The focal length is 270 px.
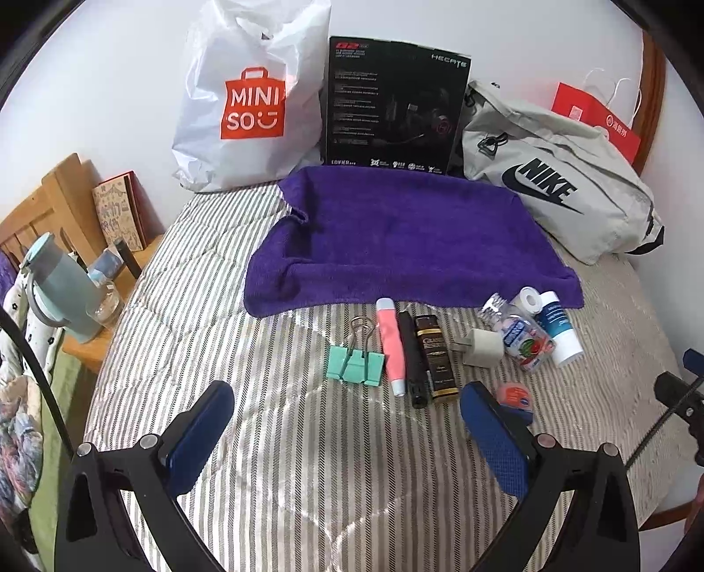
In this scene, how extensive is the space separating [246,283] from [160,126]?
524mm

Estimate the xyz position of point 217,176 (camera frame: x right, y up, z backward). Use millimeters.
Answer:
(-196, 193, -337)

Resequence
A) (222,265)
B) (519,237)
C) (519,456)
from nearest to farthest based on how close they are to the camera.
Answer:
(519,456)
(222,265)
(519,237)

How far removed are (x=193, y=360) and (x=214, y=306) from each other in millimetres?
60

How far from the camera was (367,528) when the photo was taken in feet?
0.445

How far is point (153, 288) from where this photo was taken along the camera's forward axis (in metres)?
0.254

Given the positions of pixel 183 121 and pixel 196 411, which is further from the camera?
pixel 183 121

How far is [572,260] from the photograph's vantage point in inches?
12.67

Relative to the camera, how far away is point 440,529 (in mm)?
132

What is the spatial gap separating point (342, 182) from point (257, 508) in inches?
14.92

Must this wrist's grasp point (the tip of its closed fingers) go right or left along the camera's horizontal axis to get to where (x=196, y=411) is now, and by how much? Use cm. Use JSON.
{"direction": "left", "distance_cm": 5.4}

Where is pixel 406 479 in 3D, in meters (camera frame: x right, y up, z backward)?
(0.041, -0.122, -0.158)

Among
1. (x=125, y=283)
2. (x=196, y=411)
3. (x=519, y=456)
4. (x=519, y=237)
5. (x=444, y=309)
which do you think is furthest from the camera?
(x=125, y=283)

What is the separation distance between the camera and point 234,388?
0.196 meters

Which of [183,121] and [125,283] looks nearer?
[183,121]

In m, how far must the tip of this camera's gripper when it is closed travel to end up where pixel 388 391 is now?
0.084

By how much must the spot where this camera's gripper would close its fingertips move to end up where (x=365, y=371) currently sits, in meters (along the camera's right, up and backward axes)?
(0.013, -0.015, -0.069)

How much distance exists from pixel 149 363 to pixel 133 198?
21.67 inches

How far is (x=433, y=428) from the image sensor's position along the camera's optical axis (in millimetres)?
182

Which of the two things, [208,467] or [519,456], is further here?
[208,467]

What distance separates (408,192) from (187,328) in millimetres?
332

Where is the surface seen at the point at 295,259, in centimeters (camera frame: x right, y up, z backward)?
(-4.5, 3.9, -22.7)

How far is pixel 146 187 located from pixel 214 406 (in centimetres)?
68.9

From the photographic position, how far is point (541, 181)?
0.992ft

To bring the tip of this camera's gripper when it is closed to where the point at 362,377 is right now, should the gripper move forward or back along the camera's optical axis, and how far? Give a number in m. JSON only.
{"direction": "forward", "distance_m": 0.072}

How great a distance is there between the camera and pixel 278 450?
0.169 metres

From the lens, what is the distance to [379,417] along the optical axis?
0.188 m
